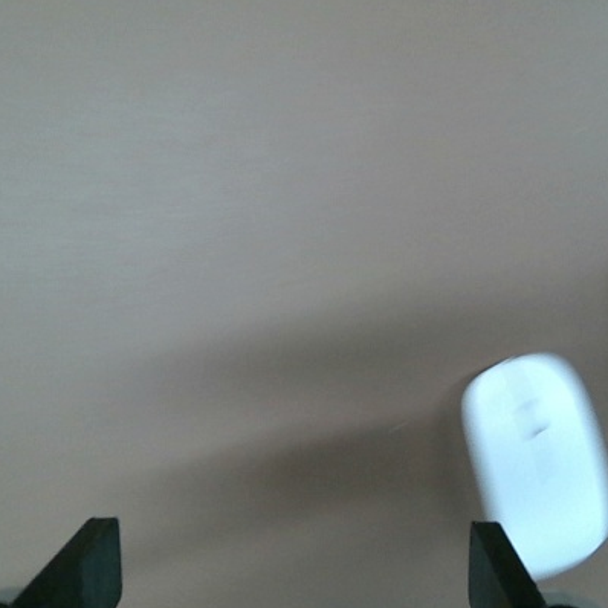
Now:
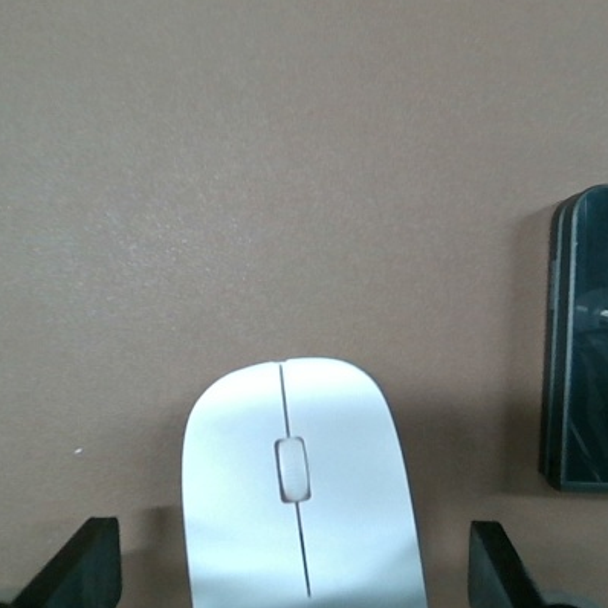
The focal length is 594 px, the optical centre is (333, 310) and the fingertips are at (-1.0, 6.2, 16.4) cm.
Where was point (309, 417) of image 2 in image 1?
[541, 388]
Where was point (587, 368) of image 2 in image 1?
out of view
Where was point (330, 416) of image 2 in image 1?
[552, 386]
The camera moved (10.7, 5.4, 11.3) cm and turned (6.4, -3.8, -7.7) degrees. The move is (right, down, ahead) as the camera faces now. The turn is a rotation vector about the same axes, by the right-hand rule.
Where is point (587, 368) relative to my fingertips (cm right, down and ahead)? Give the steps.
Same point in image 1: out of view, so can't triangulate
Estimated depth ≈ 15.9 cm
Right of the camera = (x - centre x) · depth / focal length = (587 - 333) · 15.9 / 594 = 6.8 cm
Down from the camera = (y - centre y) · depth / focal length = (368 - 310) · 15.9 / 594 = 1.6 cm
Offset = (right, down, depth) - fingertips = (6.8, 1.6, 15.9) - (-1.0, 6.2, 16.4) = (7.8, -4.6, -0.5) cm
Between the fingers? no
